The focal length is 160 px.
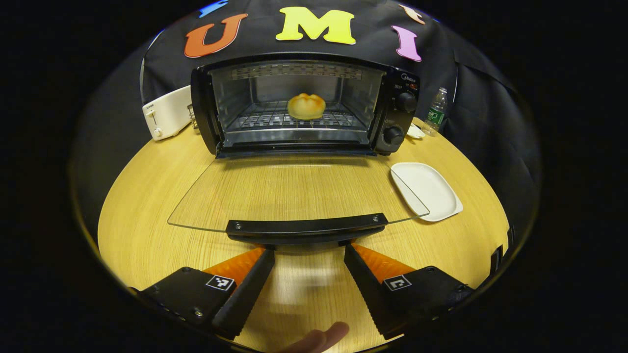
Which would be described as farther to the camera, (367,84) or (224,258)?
(367,84)

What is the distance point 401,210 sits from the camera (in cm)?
19.0

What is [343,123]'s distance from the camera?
26.6cm

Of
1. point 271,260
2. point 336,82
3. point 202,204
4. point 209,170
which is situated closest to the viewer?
point 271,260

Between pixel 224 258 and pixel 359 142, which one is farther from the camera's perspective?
pixel 359 142

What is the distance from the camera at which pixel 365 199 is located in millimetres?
205

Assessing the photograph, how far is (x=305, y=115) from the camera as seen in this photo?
254 millimetres

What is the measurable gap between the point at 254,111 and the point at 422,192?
0.402m

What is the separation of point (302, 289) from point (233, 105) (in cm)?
33.5

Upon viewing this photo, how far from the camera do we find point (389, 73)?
0.485 feet

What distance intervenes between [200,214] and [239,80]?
288mm

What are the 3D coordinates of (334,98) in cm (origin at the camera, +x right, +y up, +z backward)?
(6.2, 24.3, -36.1)

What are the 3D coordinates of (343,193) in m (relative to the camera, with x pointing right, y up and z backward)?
(0.044, -0.022, -0.211)

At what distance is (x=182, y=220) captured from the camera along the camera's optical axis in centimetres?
16.0

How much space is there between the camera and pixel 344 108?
33.9 cm

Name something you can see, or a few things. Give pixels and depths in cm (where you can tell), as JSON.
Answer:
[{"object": "door handle", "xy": [305, 227], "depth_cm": 12.0}, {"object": "electric oven", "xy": [395, 113], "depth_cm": 19.6}, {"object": "wood-grain counter", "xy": [142, 196]}]

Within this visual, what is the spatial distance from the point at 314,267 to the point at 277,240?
58 mm

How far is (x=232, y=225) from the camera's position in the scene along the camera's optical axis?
4.57 inches
